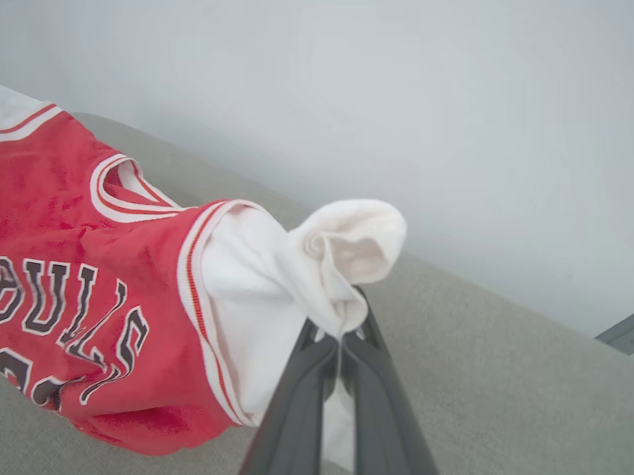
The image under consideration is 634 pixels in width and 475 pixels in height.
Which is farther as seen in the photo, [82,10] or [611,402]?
[82,10]

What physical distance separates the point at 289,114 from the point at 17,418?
46.4 centimetres

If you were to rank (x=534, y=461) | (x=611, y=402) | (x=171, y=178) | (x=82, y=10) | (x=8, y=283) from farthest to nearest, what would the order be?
(x=82, y=10)
(x=171, y=178)
(x=611, y=402)
(x=534, y=461)
(x=8, y=283)

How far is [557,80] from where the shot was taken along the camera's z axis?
1.098 feet

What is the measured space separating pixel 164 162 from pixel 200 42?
18.4 centimetres

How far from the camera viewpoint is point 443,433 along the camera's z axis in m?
0.29

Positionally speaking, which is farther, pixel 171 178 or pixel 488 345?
pixel 171 178

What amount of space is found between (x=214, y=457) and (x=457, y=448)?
0.656ft

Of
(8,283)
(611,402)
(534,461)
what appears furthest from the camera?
(611,402)

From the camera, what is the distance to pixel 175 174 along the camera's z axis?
48.5 centimetres

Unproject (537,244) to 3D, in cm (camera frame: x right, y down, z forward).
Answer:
(31.9, 1.0, 47.6)

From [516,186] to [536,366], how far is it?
0.23 meters

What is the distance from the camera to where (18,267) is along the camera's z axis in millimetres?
238

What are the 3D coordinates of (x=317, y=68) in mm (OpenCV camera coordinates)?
(0, -223, 446)

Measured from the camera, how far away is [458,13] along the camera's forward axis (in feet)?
1.10

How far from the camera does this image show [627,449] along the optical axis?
0.954ft

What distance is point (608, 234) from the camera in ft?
1.37

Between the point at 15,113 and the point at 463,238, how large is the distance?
0.55m

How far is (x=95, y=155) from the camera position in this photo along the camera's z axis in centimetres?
26.6

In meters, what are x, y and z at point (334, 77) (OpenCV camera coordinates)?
(0.023, -0.210, 0.444)

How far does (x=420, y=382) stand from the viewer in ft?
1.03

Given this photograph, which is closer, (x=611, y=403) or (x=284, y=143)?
(x=611, y=403)

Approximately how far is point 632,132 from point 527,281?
267mm
